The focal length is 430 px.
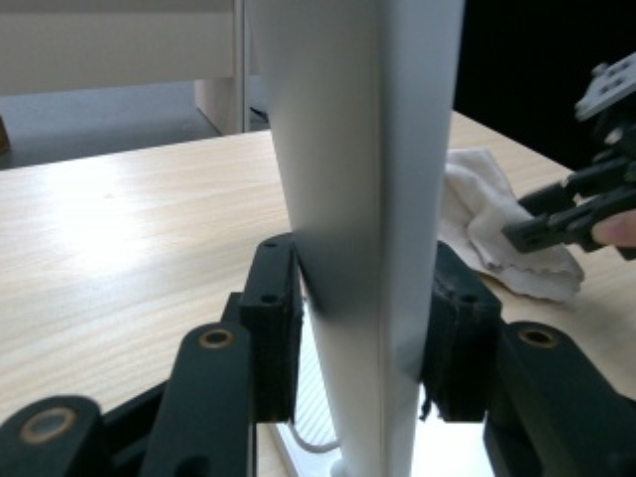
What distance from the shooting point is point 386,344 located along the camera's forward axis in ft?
0.235

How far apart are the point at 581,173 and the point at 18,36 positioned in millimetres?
1536

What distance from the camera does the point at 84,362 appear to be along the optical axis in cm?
25.4

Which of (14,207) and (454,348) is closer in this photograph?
(454,348)

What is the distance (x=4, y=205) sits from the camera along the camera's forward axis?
1.210 feet

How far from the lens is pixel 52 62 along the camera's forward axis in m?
1.342

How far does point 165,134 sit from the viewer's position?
76.78 inches

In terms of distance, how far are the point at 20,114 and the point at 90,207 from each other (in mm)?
2052

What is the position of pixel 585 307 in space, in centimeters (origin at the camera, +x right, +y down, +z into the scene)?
(20.8, 5.3, 33.5)

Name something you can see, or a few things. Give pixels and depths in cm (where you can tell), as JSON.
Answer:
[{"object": "cloth", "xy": [491, 233], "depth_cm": 34.5}, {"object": "stem", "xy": [362, 179]}]

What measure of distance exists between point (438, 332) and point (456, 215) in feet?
0.995

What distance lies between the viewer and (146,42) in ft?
4.703

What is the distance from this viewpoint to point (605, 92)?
23.3 cm

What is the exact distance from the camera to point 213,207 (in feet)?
1.295

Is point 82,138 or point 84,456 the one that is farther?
point 82,138

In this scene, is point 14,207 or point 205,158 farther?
point 205,158

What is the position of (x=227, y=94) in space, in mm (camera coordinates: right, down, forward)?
(-376, -600, 1794)

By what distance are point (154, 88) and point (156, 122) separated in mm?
438
